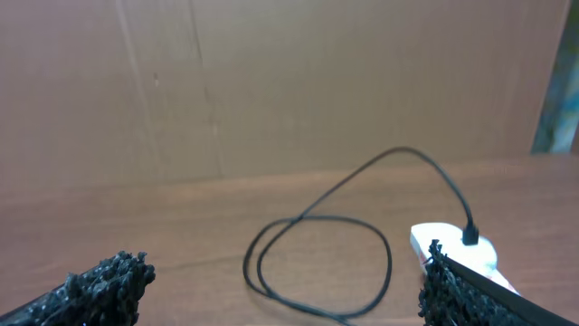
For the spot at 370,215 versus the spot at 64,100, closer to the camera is the spot at 370,215.
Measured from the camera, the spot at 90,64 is 0.584 meters away.
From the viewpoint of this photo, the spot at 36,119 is 0.632 meters away.
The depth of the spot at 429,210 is 0.467 meters.
